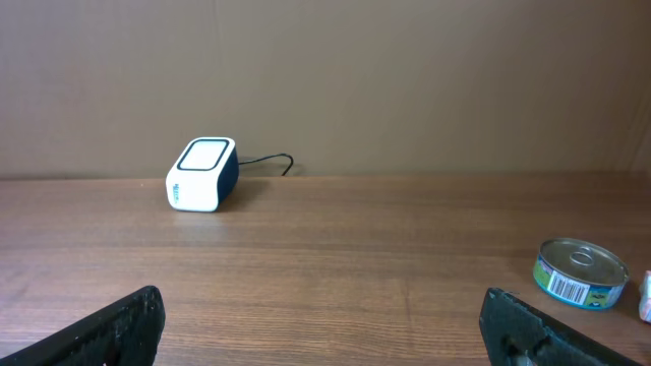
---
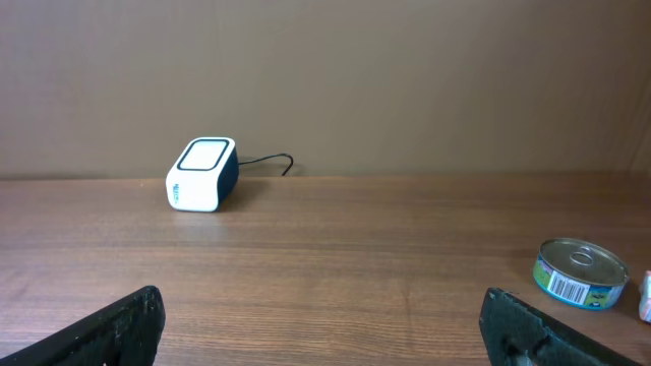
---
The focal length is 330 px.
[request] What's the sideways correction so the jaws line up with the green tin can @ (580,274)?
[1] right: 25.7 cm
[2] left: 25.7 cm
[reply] [1]
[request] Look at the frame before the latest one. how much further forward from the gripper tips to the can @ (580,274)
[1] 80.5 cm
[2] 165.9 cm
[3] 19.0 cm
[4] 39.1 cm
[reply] [3]
